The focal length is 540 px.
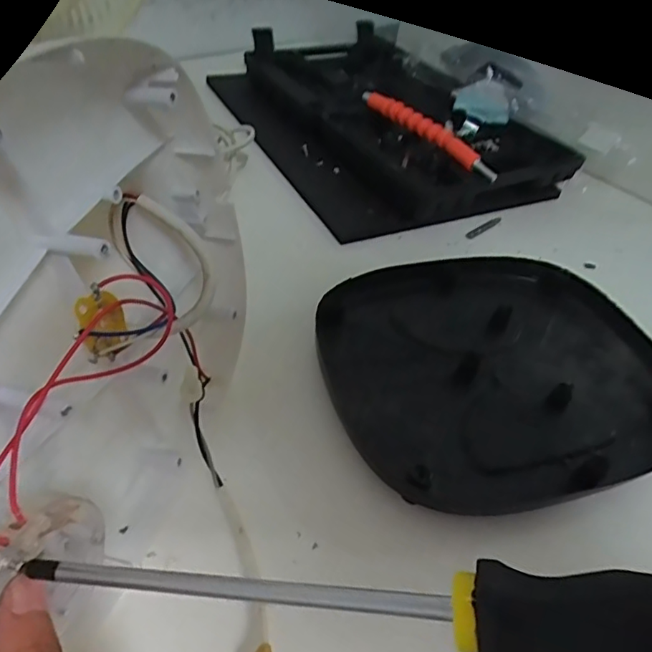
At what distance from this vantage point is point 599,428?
1.061 feet

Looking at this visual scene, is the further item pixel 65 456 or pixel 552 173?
pixel 552 173

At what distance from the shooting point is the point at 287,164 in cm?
51.5

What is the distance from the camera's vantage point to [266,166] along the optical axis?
51.8 centimetres

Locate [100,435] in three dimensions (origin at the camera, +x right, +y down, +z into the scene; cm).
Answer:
(-10.5, 5.1, 25.1)

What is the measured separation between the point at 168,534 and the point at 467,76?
1.871 ft

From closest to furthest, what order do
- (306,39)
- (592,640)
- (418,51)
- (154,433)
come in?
1. (592,640)
2. (154,433)
3. (418,51)
4. (306,39)

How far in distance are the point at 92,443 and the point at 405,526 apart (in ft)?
0.508

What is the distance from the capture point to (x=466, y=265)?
0.411m

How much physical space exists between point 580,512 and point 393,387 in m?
0.120

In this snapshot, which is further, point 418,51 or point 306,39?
point 306,39

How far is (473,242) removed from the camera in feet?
1.550

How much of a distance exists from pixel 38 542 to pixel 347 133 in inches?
16.79

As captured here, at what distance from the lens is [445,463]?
0.298m

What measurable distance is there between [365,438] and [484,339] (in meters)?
0.121

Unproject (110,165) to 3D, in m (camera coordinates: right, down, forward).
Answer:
(-0.089, -0.066, 0.222)

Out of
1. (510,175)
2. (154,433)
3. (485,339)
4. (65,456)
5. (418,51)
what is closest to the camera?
(65,456)

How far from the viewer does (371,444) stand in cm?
30.1

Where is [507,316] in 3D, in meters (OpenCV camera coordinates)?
(0.125, -0.007, 0.373)

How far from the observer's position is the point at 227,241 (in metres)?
0.289

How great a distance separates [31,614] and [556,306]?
0.368 metres

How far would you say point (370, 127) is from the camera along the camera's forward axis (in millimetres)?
535

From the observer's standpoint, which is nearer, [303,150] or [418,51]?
[303,150]
